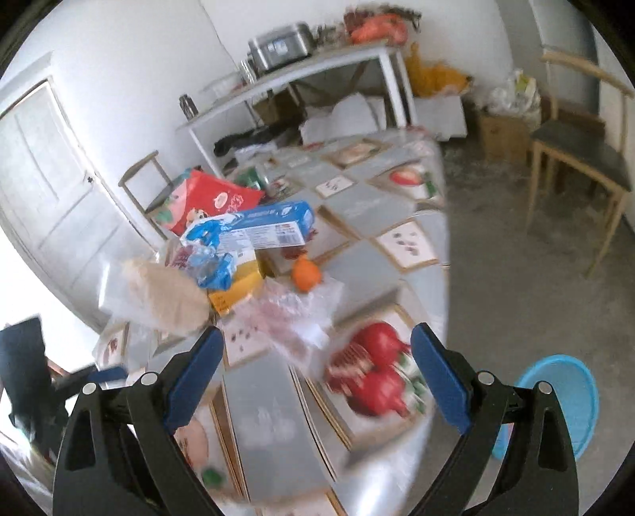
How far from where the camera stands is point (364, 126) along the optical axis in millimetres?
1265

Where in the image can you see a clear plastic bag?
(296, 313)

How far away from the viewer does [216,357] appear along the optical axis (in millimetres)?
94

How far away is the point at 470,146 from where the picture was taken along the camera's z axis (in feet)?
4.035

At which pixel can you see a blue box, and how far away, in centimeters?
(270, 226), 27.4 centimeters

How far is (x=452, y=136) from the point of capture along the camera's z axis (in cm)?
127.9

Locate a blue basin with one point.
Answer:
(564, 400)

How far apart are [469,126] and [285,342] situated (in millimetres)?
1745

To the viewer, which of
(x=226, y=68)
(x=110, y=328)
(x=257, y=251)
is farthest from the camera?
(x=226, y=68)

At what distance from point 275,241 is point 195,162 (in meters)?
1.881

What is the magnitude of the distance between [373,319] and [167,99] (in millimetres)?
2173

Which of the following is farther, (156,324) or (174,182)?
(174,182)

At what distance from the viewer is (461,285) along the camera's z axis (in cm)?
69.2

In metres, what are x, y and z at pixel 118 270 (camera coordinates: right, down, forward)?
(-0.196, 0.008, 0.186)

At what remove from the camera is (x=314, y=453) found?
13.9 centimetres

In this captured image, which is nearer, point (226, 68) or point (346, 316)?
point (346, 316)

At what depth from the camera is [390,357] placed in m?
0.178

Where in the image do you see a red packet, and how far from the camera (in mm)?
[207, 201], 423 mm

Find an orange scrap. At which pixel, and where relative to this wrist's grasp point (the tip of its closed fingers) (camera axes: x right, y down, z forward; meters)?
(306, 274), offset (-0.009, -0.023, 0.130)

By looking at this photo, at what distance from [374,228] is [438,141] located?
1.560 meters

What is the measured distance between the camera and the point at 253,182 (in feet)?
1.386

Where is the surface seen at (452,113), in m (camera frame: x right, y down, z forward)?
(0.887, -0.952, 1.168)
